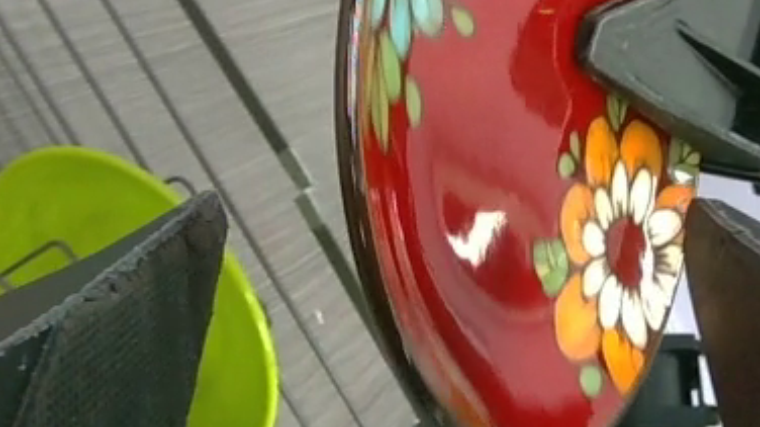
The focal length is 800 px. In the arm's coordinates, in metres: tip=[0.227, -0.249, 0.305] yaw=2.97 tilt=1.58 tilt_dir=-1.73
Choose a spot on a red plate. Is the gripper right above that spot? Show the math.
Red plate: pixel (514, 203)
Spot straight below the gripper: (461, 208)
Gap right in the image ≈ 0.012 m
Gap up in the image ≈ 0.006 m
Image right, in the arm's axes = (cos(yaw), sin(yaw)) = (cos(2.97), sin(2.97)) = (-0.985, 0.171)
Image up, in the arm's axes = (-sin(yaw), cos(yaw)) = (-0.171, -0.985)
Move = gap right * image right + gap up * image up = 0.012 * (-0.985, 0.171) + 0.006 * (-0.171, -0.985) = (-0.013, -0.004) m
New position = tip + move = (0.227, -0.249) + (-0.013, -0.004) = (0.214, -0.253) m
Length of the move = sqrt((-0.013)^2 + (-0.004)^2) = 0.014 m
Lined up (within 0.02 m)? 0.014 < 0.02, so yes
